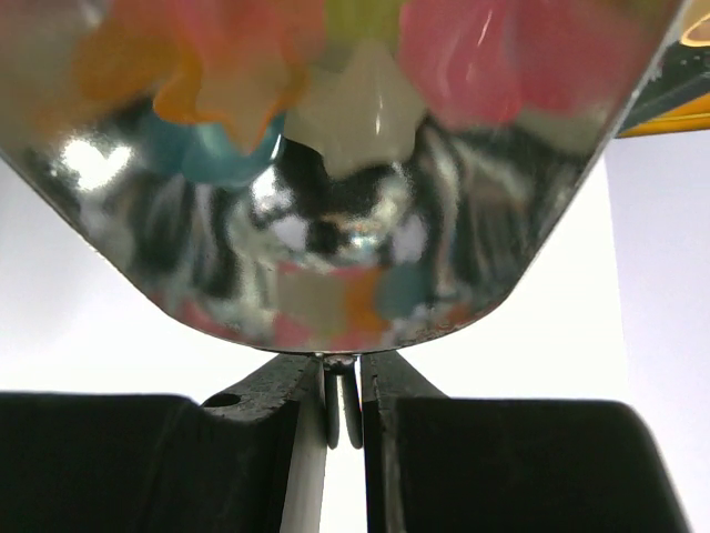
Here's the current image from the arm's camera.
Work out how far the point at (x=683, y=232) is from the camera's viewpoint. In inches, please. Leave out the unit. 22.2
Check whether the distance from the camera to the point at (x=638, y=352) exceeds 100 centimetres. Nope
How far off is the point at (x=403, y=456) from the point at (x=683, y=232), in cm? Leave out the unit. 67.6
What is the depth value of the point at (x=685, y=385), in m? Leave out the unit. 0.578
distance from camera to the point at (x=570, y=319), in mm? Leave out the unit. 596
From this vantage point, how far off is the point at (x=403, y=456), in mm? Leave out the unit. 32
